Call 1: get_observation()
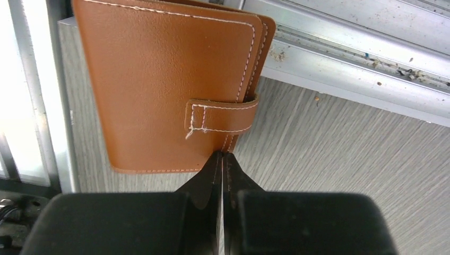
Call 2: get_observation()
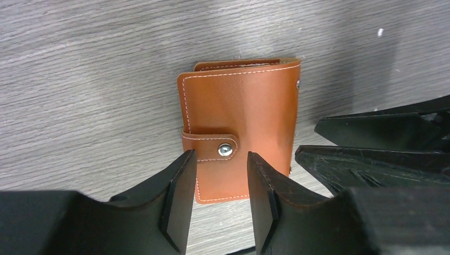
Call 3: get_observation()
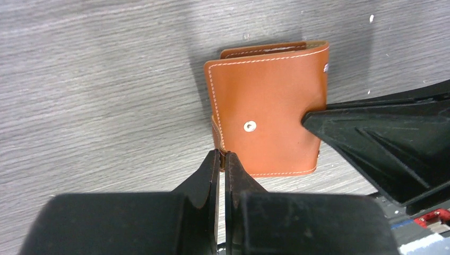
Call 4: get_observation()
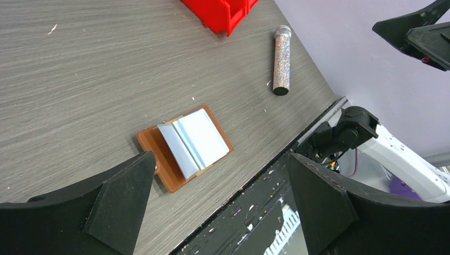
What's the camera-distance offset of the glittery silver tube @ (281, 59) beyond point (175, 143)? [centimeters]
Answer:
The front-to-back separation from point (175, 143) back to the glittery silver tube @ (281, 59) is 23.3cm.
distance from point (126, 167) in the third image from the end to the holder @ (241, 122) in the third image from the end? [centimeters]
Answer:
Point (126, 167) in the third image from the end and the holder @ (241, 122) in the third image from the end are 9.3cm apart.
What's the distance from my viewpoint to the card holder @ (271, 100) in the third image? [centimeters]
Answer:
The camera is separated from the card holder @ (271, 100) in the third image by 16.1cm.
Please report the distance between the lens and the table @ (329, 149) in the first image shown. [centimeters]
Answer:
Along the camera's viewing axis, the table @ (329, 149) in the first image shown is 15.8cm out.
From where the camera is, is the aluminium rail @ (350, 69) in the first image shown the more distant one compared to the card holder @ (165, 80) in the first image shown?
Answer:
Yes
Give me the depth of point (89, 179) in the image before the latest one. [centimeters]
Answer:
The depth of point (89, 179) in the image before the latest one is 17.7cm.
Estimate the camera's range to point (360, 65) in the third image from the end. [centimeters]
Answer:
Relative to the camera, point (360, 65) in the third image from the end sits at a depth of 16.8cm.
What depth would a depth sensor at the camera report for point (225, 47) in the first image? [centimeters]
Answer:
The estimated depth of point (225, 47) in the first image from the camera is 9.9cm.
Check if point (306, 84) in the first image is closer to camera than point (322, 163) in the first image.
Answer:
Yes
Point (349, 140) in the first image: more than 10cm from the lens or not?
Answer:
Yes
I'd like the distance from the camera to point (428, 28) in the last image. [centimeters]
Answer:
The distance between the lens and point (428, 28) in the last image is 27.8cm.
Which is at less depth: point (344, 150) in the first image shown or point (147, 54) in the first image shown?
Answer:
Of the two, point (344, 150) in the first image shown and point (147, 54) in the first image shown, the one nearest the camera is point (147, 54) in the first image shown.
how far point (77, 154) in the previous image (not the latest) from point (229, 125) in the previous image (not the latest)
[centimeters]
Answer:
The direct distance between point (77, 154) in the previous image (not the latest) and point (229, 125) in the previous image (not the latest) works out to 11.4cm.
